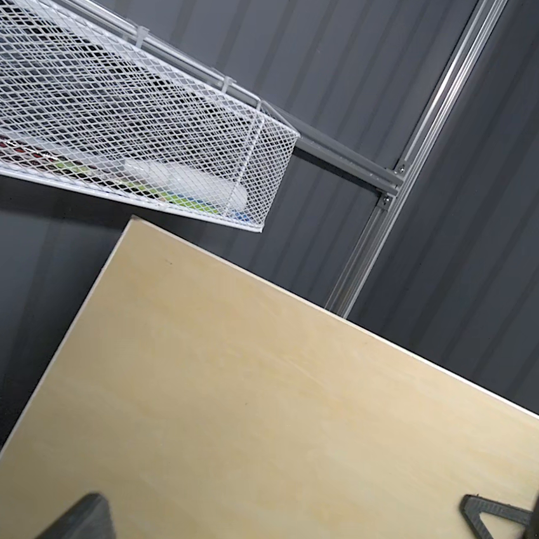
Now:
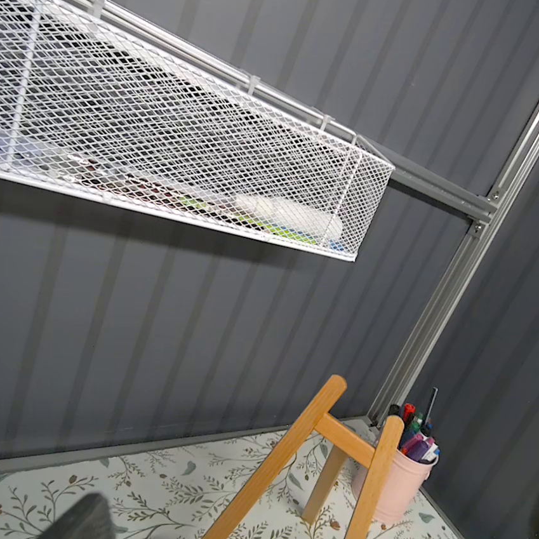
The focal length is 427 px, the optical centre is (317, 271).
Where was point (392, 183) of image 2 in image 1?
[299, 152]
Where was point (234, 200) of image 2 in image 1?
[121, 164]
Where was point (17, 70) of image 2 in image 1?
out of view
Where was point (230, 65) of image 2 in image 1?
[111, 12]
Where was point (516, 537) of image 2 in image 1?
hidden
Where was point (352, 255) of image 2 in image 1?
[259, 226]
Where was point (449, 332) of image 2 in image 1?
[361, 302]
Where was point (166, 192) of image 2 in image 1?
[33, 153]
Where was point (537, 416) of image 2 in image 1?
hidden
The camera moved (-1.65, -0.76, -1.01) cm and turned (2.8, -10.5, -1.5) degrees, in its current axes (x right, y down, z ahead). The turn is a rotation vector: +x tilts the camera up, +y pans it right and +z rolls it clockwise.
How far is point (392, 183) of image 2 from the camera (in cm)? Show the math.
Same point in image 1: (299, 152)
Lens distortion: small, but non-square pixels can throw off triangulation
Depth by eye ≈ 62.9 cm
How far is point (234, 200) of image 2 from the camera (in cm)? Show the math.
Same point in image 1: (121, 164)
Lens distortion: small, but non-square pixels can throw off triangulation
Depth by eye ≈ 39.1 cm
